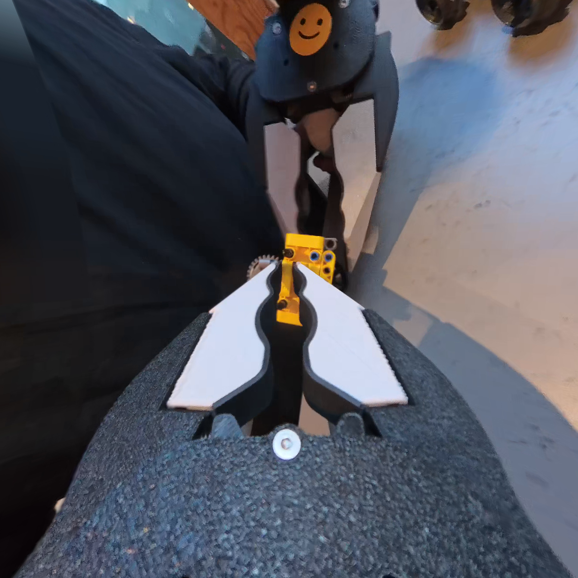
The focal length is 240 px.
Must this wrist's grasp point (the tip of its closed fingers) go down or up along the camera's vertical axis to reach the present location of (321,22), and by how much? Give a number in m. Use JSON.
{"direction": "up", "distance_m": 0.141}

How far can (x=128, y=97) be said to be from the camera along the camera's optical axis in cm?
19.7

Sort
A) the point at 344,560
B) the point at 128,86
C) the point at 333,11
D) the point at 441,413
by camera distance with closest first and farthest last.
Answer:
the point at 344,560 → the point at 441,413 → the point at 333,11 → the point at 128,86

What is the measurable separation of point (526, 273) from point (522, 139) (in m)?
0.08

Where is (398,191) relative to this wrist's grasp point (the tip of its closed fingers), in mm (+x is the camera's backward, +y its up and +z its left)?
(-37, 62, -86)

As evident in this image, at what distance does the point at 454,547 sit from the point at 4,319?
20.9 centimetres

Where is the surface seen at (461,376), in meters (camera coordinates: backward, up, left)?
(-0.125, -0.045, -0.089)

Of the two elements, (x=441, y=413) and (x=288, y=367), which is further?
(x=288, y=367)

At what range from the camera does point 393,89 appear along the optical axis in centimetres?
13.6

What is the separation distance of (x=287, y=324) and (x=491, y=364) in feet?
0.49

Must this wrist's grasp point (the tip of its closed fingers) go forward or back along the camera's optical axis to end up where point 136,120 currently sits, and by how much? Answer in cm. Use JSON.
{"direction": "forward", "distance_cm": 4.5}

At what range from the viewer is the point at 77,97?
0.18m

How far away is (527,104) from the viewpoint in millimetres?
135

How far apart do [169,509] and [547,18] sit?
0.27 m

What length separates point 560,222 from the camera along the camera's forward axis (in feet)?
0.36

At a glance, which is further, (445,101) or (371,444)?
(445,101)

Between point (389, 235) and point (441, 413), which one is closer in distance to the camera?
point (441, 413)

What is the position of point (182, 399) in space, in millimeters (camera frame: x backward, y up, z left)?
(-64, -29, 28)

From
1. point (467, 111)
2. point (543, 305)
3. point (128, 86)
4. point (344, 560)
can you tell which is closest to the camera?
point (344, 560)

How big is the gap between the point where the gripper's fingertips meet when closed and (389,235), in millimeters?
88

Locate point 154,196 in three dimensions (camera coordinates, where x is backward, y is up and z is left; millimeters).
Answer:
(-189, 72, 105)

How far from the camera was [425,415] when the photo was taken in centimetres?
6.1

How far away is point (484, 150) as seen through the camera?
0.481 feet

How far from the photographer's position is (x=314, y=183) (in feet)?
0.93

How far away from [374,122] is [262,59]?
3.30 inches

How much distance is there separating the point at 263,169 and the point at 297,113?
41 millimetres

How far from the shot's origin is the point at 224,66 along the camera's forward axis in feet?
1.05
